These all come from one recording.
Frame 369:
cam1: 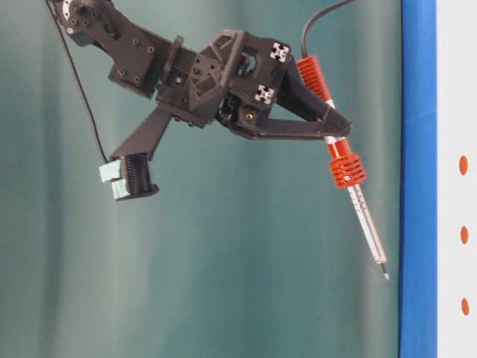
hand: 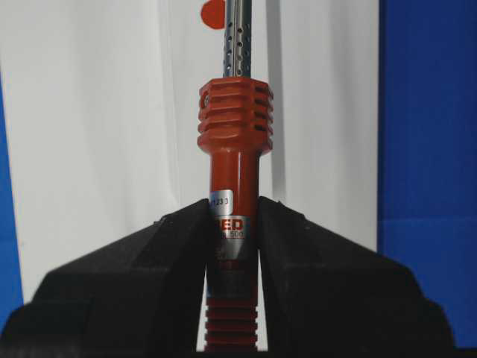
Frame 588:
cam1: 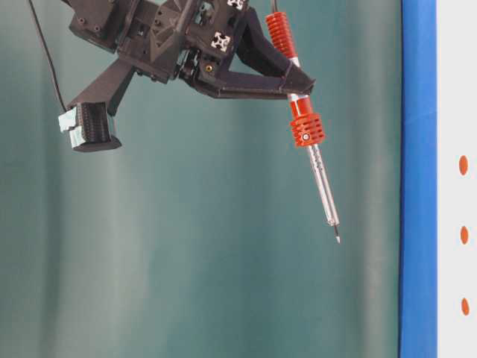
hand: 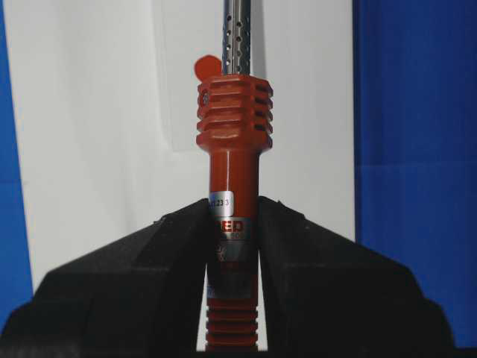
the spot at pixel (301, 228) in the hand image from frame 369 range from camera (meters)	0.114
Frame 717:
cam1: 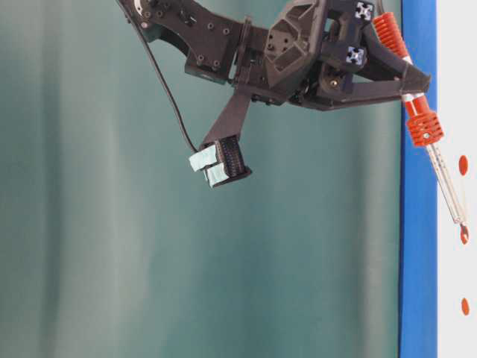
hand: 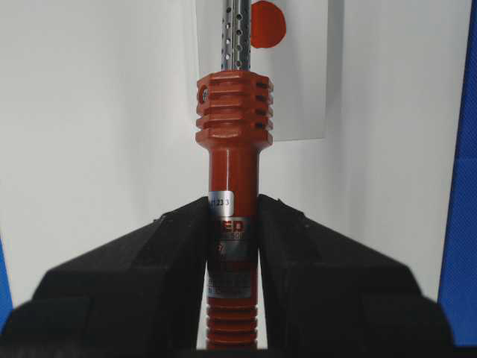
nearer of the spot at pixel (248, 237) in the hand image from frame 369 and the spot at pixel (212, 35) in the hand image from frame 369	spot at pixel (248, 237) in the hand image from frame 369
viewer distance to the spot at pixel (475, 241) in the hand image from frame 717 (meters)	0.280
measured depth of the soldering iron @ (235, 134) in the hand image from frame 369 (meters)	0.150
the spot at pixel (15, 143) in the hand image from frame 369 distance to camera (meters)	0.282
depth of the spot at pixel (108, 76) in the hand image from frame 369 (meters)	0.286
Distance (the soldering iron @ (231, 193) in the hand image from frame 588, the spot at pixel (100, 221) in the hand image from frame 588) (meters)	0.196
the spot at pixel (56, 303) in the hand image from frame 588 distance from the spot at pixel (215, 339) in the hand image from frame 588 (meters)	0.081
